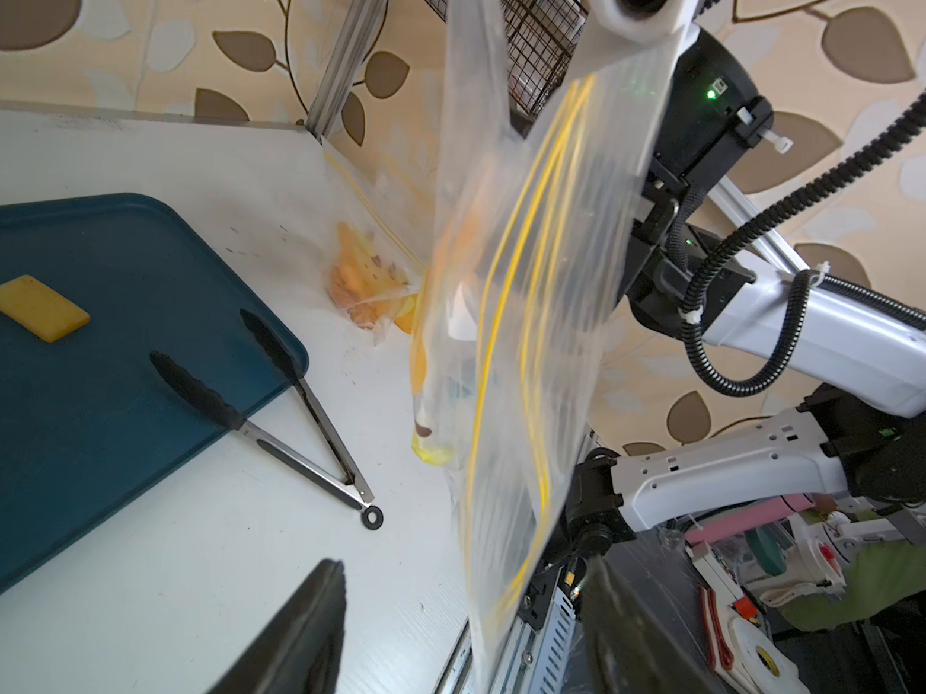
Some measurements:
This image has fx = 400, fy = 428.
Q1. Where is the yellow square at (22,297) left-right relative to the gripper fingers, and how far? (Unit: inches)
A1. Estimate: 14.0 in to the left.

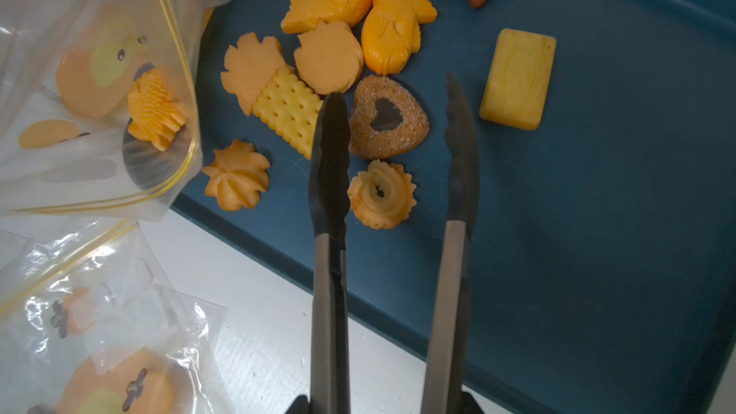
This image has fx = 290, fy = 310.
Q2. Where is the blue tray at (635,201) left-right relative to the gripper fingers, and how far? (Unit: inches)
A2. Estimate: 6.2 in to the right.

